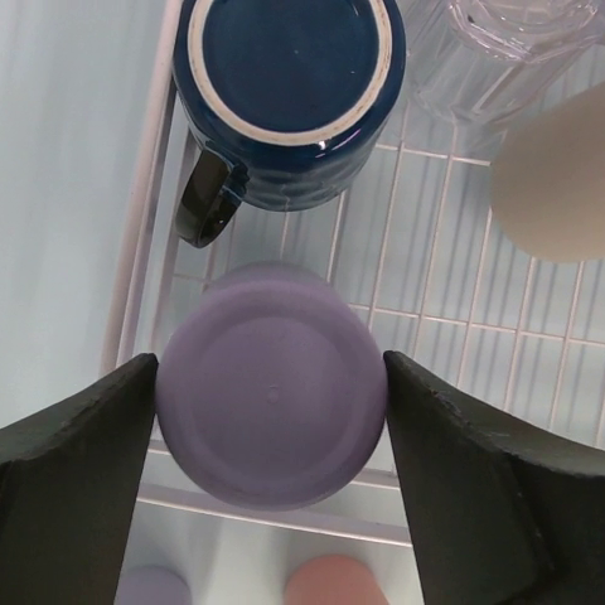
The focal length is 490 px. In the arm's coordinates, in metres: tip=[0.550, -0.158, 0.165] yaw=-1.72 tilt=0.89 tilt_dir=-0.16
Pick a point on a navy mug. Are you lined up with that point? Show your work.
Navy mug: pixel (288, 82)
Going straight down, the gripper lands at: (267, 364)
Gap right in the image ≈ 0.007 m
Gap up in the image ≈ 0.094 m
Image right, in the arm's axes = (cos(yaw), sin(yaw)) = (cos(-1.72), sin(-1.72)) = (-0.149, -0.989)
Image up, in the arm's axes = (-sin(yaw), cos(yaw)) = (0.989, -0.149)
Move = gap right · image right + gap up · image up = 0.007 · (-0.149, -0.989) + 0.094 · (0.989, -0.149) = (0.092, -0.021) m
Target = tip + move = (0.550, -0.158) + (0.092, -0.021) = (0.642, -0.179) m
Length of the move = √(0.092² + (-0.021)²) = 0.094 m
Lined up (within 0.02 m)? 0.094 ≥ 0.02, so no
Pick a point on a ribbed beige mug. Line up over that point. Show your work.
Ribbed beige mug: pixel (581, 179)
Going straight down, the gripper lands at: (267, 364)
Gap right in the image ≈ 0.123 m
Gap up in the image ≈ 0.066 m
Image right, in the arm's axes = (cos(yaw), sin(yaw)) = (cos(-1.72), sin(-1.72)) = (-0.149, -0.989)
Image up, in the arm's axes = (-sin(yaw), cos(yaw)) = (0.989, -0.149)
Move = gap right · image right + gap up · image up = 0.123 · (-0.149, -0.989) + 0.066 · (0.989, -0.149) = (0.047, -0.131) m
Target = tip + move = (0.550, -0.158) + (0.047, -0.131) = (0.597, -0.289) m
Length of the move = √(0.047² + (-0.131)²) = 0.139 m
Lined up to begin with (within 0.02 m)? 0.139 ≥ 0.02, so no
